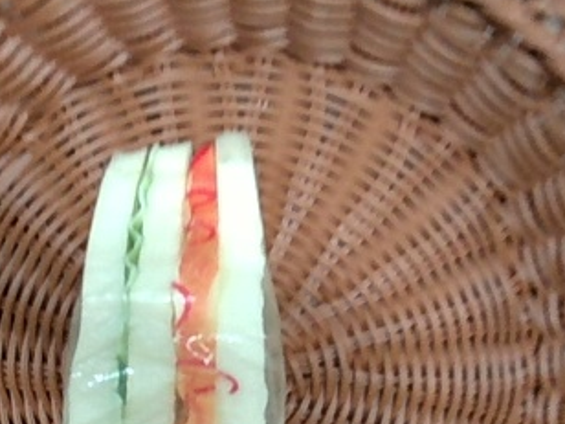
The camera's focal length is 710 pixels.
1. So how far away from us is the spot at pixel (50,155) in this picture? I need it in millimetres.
245 mm from the camera.
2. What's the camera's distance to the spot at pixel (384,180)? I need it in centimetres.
25.1 cm, roughly.
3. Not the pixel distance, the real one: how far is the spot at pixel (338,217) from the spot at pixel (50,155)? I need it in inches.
About 4.0 in, straight-line.
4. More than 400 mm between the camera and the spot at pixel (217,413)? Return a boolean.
false
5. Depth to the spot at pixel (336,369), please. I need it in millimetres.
I'd say 255 mm.
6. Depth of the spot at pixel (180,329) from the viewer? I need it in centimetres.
That's 16.8 cm.
